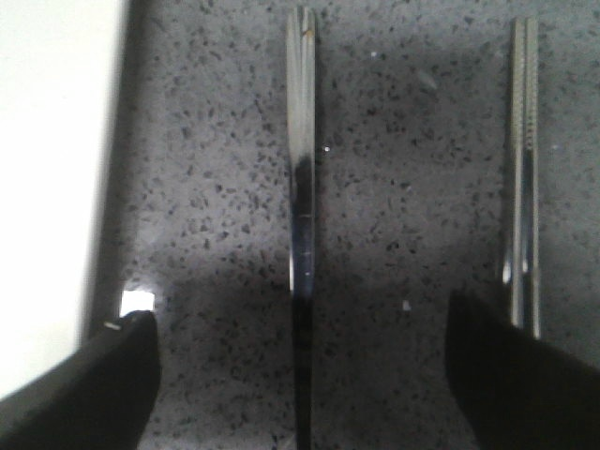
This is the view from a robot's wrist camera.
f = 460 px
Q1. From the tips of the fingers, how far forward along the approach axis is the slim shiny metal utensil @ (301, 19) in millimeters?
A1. 52 mm

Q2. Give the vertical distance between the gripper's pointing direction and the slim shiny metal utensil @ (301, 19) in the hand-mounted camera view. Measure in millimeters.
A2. 77 mm up

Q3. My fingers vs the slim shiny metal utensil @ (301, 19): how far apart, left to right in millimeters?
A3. 2 mm left

